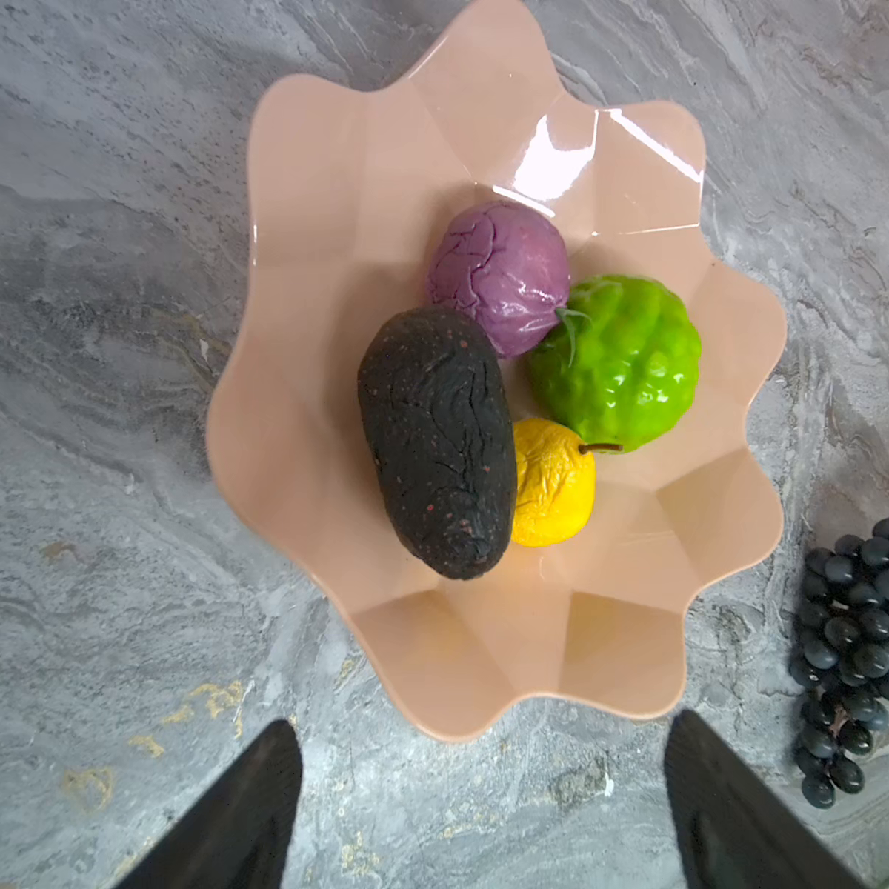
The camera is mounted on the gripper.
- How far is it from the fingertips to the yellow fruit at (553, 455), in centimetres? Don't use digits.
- Twelve centimetres.
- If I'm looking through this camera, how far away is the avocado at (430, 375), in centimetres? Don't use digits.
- Sixteen centimetres.
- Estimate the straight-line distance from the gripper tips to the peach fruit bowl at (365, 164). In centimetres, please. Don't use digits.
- Eighteen centimetres.
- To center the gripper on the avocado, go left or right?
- Left.
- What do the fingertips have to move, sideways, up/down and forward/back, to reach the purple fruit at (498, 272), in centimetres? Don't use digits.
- One centimetre to the right; six centimetres up; thirteen centimetres forward.
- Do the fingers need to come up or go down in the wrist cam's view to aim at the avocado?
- Up.
